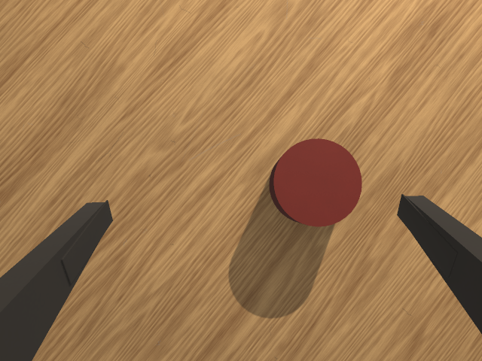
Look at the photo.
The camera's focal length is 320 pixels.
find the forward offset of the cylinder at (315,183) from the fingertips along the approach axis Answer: Along the tool axis, the cylinder at (315,183) sits beyond the tool tip by 6.1 cm.
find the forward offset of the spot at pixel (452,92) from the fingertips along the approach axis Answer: Along the tool axis, the spot at pixel (452,92) sits beyond the tool tip by 11.6 cm.
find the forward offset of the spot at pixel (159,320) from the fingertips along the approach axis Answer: Along the tool axis, the spot at pixel (159,320) sits beyond the tool tip by 3.9 cm.
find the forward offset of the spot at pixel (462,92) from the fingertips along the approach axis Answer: Along the tool axis, the spot at pixel (462,92) sits beyond the tool tip by 11.7 cm.
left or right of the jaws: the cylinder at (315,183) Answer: The cylinder at (315,183) is positioned to the gripper's right.
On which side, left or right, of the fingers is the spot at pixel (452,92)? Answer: With respect to the fingers, the spot at pixel (452,92) is located on the right.
